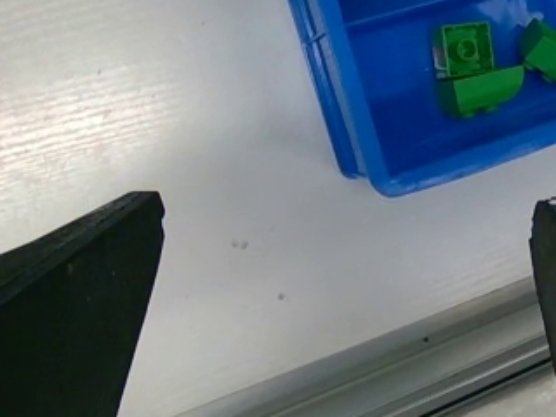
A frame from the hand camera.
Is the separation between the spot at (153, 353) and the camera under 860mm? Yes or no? yes
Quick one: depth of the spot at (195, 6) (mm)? Maybe 396mm.
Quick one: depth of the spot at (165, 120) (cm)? Approximately 40.1cm.
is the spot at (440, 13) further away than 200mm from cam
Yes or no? yes
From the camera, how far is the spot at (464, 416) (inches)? It's 17.5in away.
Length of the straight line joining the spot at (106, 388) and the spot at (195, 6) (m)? 0.306m or so.
